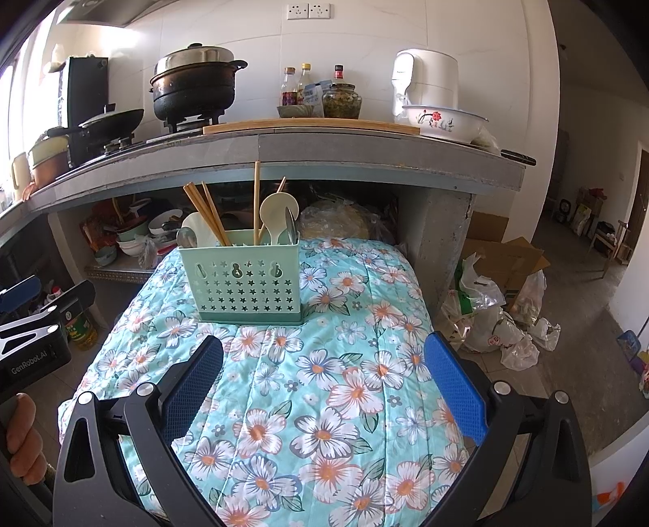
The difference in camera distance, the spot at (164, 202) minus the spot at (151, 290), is 61 centimetres.
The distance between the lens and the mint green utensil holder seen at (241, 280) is 36 centimetres.
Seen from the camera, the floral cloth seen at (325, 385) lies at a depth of 30 centimetres.
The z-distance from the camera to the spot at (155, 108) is 51 centimetres.
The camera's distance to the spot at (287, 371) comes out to 32 centimetres.
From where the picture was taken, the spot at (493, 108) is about 76 centimetres away.
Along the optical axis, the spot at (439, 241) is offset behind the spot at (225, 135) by 18 centimetres.
